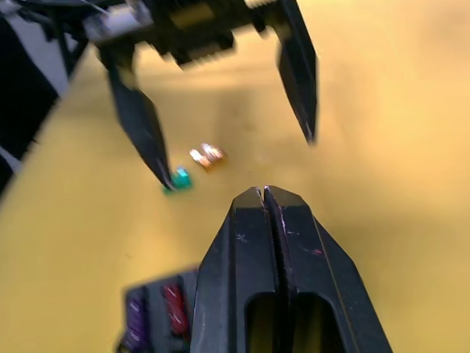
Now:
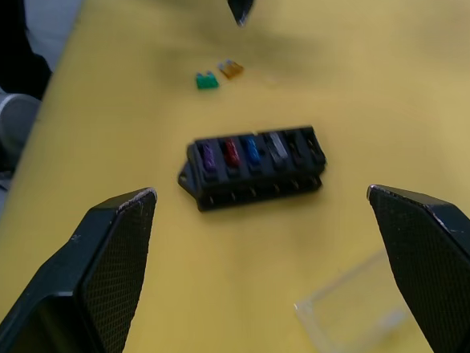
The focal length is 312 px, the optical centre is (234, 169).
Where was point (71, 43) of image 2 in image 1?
[32, 166]
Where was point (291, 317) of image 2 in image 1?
out of view
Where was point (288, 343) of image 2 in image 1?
out of view
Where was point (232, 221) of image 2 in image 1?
out of view
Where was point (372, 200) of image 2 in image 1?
on the gripper
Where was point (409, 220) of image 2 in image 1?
on the gripper
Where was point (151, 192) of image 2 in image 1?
on the gripper
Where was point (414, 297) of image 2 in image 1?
on the gripper
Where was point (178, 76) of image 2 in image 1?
[142, 182]
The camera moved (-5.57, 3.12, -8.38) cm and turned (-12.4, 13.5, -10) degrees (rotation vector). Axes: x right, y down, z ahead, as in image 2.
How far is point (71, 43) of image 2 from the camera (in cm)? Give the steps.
In image 1: (32, 166)
Lens distortion: small
Without the rotation = (32, 166) rotated by (12.4, -13.5, 10) degrees = (-95, 36)
Parallax in x = -95 − 71 = -166 px
Pixels from centre = -95 − 234 = -329 px
Depth = (focal length × move right − pixels from centre × move ahead) ÷ parallax = (312 × (-5.57) − (-329) × (-8.38)) ÷ (-166) = (-1737.84 − 2757.02) ÷ (-166) = -4494.86 ÷ (-166) = 27.1 cm
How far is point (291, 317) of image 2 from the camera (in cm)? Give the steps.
In image 1: out of view, so can't triangulate
Estimated depth ≈ 18.6 cm
